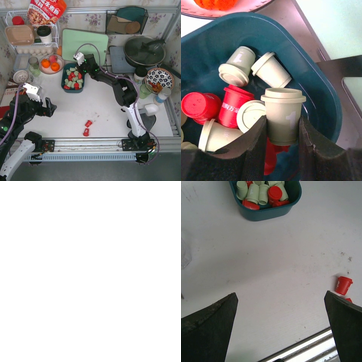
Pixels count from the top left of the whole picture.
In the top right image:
How far across, left or right, is the upright pale green capsule seen at (284, 112) from the jaws in centimetres?
0.6 to the right
